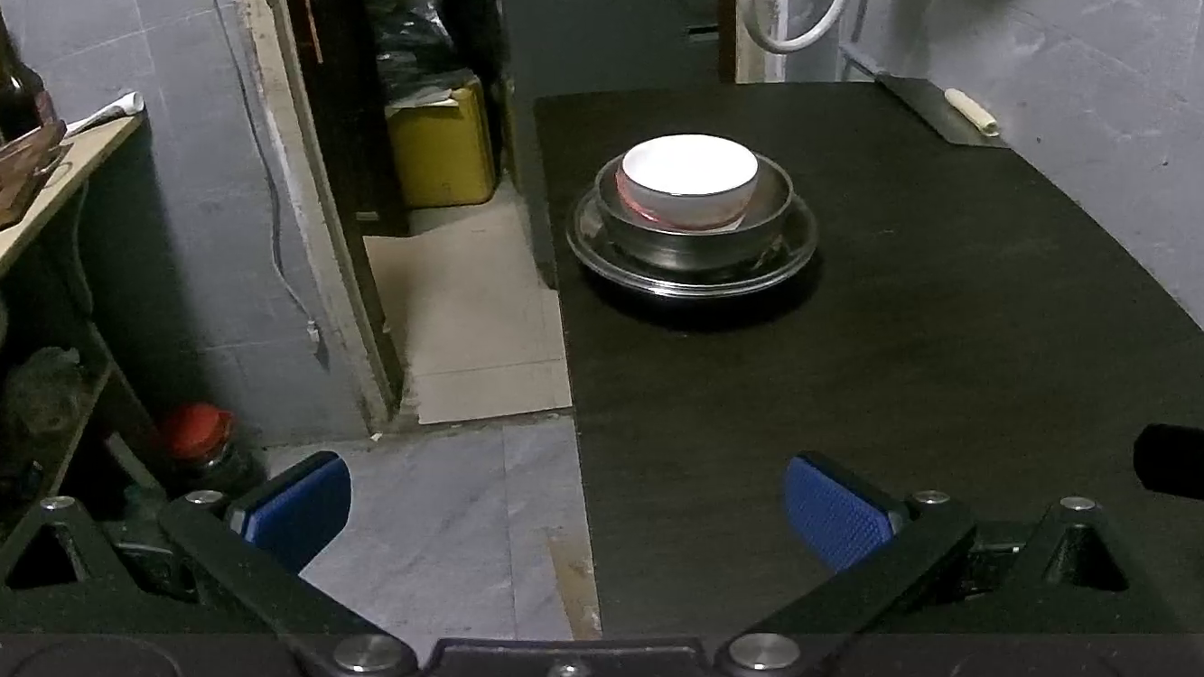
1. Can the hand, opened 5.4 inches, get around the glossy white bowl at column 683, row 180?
yep
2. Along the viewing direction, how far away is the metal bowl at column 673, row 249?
15.2 inches
